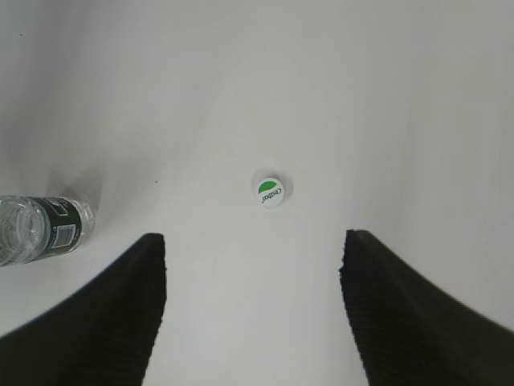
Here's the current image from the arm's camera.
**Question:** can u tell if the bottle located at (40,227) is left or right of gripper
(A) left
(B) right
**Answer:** (A) left

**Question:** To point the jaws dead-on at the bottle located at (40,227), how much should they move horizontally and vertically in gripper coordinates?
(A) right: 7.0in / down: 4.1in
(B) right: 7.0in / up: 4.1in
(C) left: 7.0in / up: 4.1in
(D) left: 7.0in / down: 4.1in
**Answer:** (D) left: 7.0in / down: 4.1in

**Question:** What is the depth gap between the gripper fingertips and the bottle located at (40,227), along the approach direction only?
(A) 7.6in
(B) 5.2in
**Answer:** (A) 7.6in

